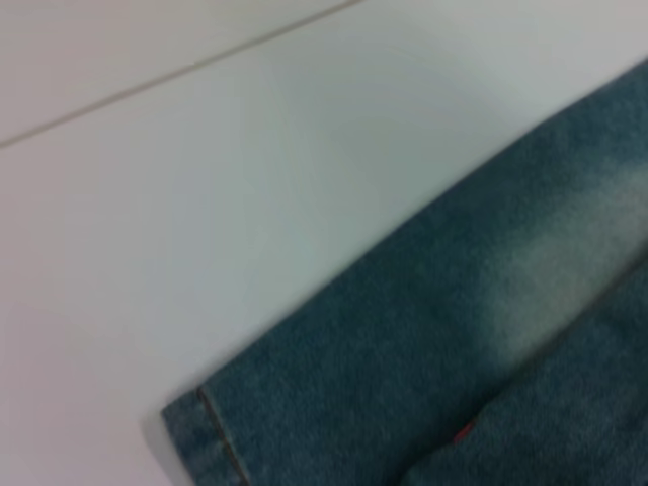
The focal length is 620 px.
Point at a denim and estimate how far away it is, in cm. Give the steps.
Position in the image: (368, 380)
Opposite edges: (391, 235), (508, 385)
Size in the image = √((508 − 391)² + (385 − 235)²) = 190 px
Physical size ≈ 7.6 cm
Distance from the camera = focal length × physical size / size in the image = 620 × 7.6 / 190 = 24.8 cm
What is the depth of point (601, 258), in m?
0.268
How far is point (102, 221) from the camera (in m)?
0.260
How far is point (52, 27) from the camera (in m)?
0.310
